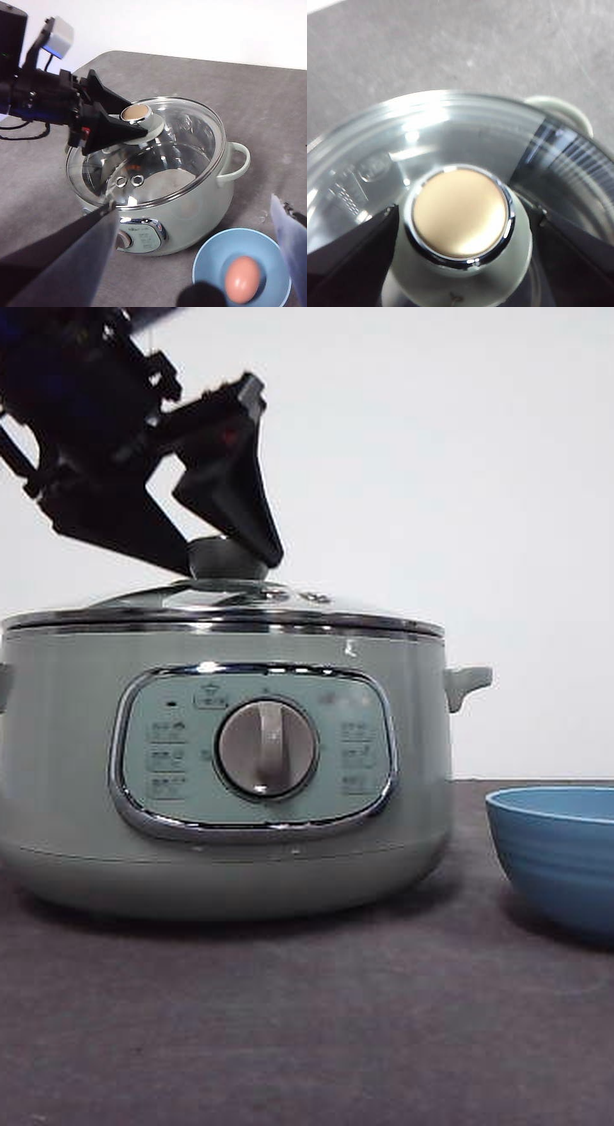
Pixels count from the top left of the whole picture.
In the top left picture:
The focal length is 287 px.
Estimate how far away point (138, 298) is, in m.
0.401
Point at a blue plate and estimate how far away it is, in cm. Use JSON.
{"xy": [208, 259], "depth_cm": 38.8}
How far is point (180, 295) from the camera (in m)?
0.395
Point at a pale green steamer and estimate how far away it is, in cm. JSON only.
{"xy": [208, 194], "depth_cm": 38.1}
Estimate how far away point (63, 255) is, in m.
0.083
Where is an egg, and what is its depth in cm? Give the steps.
Position in the image: (241, 279)
Edges: (225, 274), (258, 285)
Span in pixels = sqrt((258 - 225)^2 + (285 - 274)^2) = 35 px
Physical span: about 4.3 cm
Depth = focal length * physical span / span in pixels = 287 * 4.3 / 35 = 35.3 cm
